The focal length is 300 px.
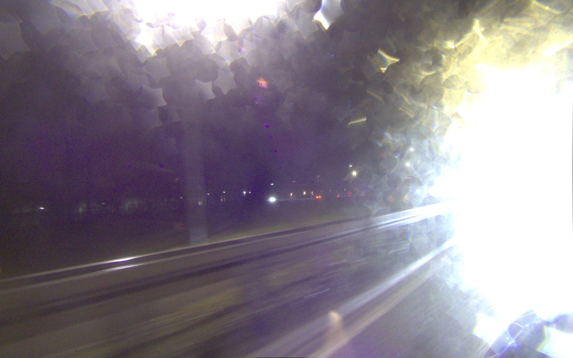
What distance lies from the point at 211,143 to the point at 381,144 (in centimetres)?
5523

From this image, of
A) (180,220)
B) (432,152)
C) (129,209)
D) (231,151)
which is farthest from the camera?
(432,152)

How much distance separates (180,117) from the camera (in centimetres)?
7875

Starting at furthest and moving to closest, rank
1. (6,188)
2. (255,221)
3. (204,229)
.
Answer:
1. (6,188)
2. (204,229)
3. (255,221)

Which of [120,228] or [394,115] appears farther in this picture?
[120,228]

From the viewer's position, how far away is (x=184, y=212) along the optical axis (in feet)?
196

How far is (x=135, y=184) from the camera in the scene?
43054 millimetres

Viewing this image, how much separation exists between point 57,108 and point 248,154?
39.8 meters

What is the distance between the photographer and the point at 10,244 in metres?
26.9

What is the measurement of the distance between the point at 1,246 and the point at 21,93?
34.7 meters

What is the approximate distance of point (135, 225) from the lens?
3912 centimetres

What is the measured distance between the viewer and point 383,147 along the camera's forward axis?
32.4m

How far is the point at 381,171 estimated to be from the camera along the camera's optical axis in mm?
32701

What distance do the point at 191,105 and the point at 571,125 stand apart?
9955 centimetres

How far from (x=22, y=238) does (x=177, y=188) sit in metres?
26.1

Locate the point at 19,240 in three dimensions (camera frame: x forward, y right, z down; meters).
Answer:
(29.42, -26.13, 6.15)

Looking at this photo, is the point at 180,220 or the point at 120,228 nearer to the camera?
the point at 120,228

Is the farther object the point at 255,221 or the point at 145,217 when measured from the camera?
the point at 145,217

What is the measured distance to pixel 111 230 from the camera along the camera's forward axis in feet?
114

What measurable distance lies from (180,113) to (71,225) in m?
40.3

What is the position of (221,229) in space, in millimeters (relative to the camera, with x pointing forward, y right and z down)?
(19889, -4091, 3504)

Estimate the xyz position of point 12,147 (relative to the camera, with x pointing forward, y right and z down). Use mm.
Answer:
(31358, -28570, -2877)

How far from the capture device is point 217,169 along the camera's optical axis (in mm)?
64841
